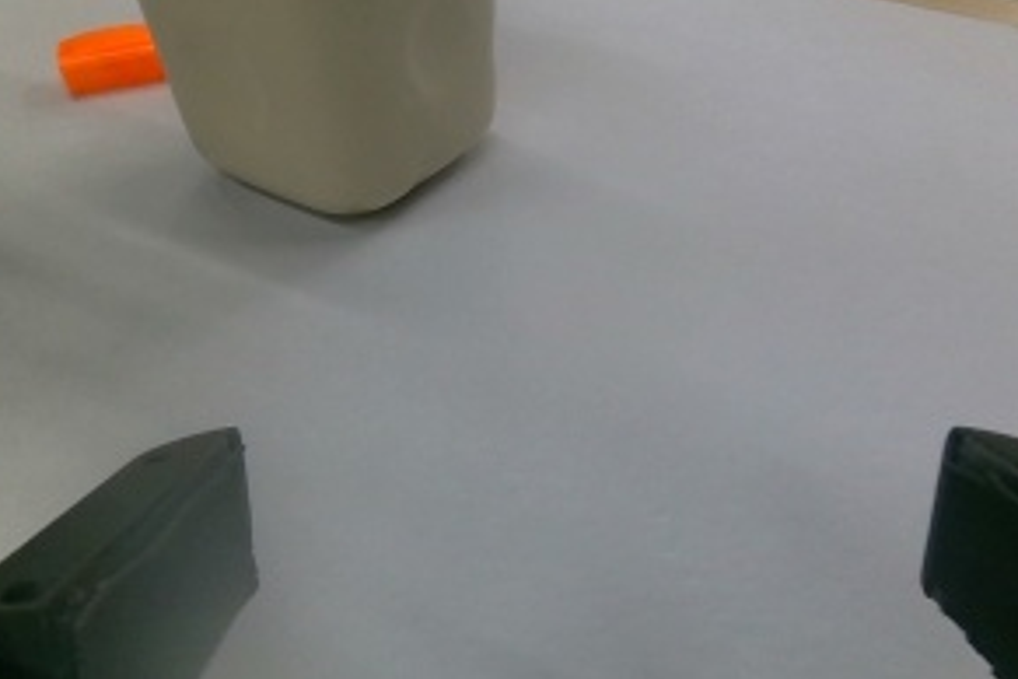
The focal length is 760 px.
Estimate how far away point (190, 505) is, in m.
0.078
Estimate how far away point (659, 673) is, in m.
0.137
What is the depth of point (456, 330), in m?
0.199
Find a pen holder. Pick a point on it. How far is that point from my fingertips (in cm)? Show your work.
Where the fingertips would meet: at (580, 452), depth ~ 11.2 cm
Pen holder: at (334, 82), depth ~ 19.5 cm
Forward = object depth - fingertip depth = 19.5 - 11.2 = 8.3 cm
Right of the fingertips ~ -5.7 cm
Down from the fingertips ~ -9.1 cm
Straight-line distance = sqrt(forward**2 + right**2 + down**2) = sqrt(8.3**2 + (-5.7)**2 + (-9.1)**2) = 13.6 cm
